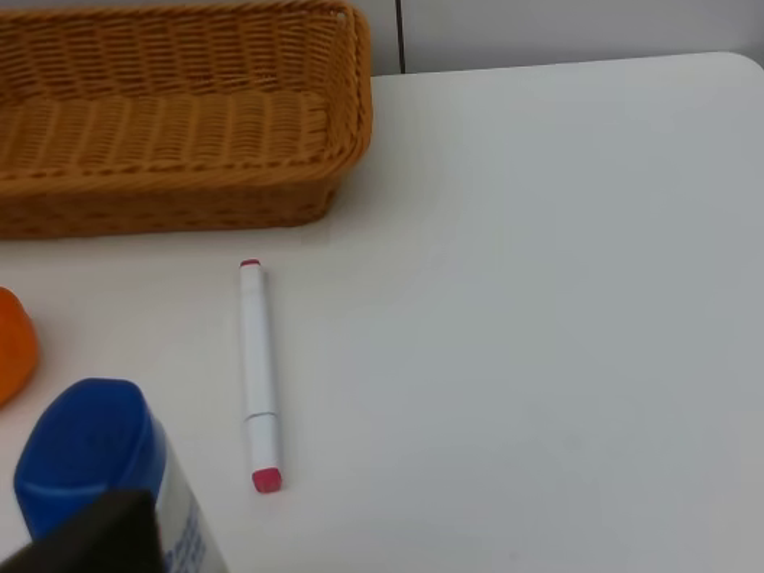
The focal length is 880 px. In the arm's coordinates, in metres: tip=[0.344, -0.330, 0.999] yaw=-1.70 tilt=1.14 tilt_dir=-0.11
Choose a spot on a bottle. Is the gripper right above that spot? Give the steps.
Bottle: pixel (183, 538)
Going straight down, the gripper lands: below the image
Gap right in the image ≈ -0.087 m
Gap up in the image ≈ 0.070 m
Image right, in the arm's axes = (cos(yaw), sin(yaw)) = (cos(-1.70), sin(-1.70)) = (-0.129, -0.992)
Image up, in the arm's axes = (-sin(yaw), cos(yaw)) = (0.992, -0.129)
Move = gap right × image right + gap up × image up = -0.087 × (-0.129, -0.992) + 0.070 × (0.992, -0.129) = (0.081, 0.077) m
Goal = tip + move = (0.344, -0.330) + (0.081, 0.077) = (0.425, -0.253) m
Length of the move = √(0.081² + 0.077²) = 0.112 m
Lined up (within 0.02 m)? 0.112 ≥ 0.02, so no
